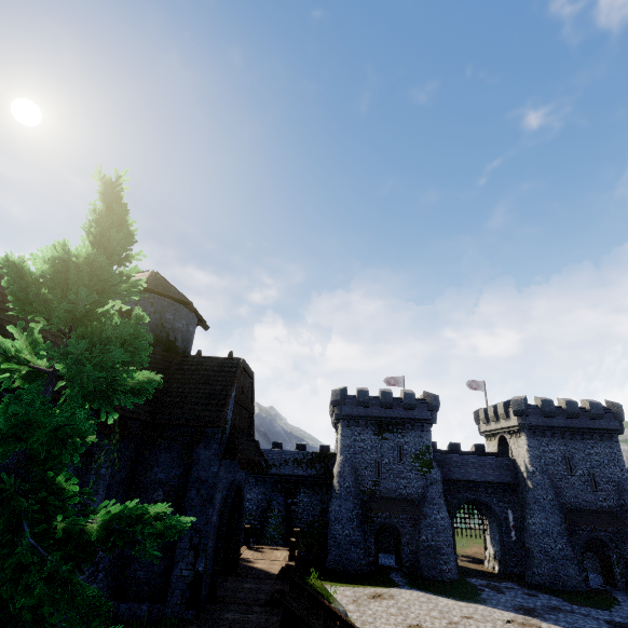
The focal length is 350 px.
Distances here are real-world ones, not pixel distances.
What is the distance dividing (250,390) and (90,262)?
14.0 m

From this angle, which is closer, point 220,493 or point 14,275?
point 14,275

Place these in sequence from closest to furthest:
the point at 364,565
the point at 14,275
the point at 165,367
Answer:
1. the point at 14,275
2. the point at 165,367
3. the point at 364,565

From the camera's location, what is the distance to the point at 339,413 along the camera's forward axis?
3759 centimetres

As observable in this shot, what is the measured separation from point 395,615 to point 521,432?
2433 centimetres

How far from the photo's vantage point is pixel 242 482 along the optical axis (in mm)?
15570

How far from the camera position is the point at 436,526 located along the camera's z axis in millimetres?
33043

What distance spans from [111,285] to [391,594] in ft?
102

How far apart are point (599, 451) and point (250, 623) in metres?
41.2

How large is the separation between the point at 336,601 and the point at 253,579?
4.62 meters

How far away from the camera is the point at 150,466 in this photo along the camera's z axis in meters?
12.7

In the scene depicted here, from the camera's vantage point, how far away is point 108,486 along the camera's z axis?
10998 mm

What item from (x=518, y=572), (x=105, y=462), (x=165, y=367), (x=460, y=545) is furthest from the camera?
(x=460, y=545)

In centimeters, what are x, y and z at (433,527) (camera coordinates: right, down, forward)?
(1157, 2072, 3304)

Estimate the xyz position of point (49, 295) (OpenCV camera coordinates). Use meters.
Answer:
(-3.93, -0.27, 5.13)

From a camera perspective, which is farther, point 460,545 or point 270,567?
point 460,545

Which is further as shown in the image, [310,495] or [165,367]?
[310,495]

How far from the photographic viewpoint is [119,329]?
4.68m

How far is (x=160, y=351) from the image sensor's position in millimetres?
15501

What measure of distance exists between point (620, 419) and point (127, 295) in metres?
48.6

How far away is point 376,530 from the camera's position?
3442 cm

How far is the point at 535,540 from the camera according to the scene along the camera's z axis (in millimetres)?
33013

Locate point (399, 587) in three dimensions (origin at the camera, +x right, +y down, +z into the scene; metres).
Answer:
(7.07, 22.57, 27.96)
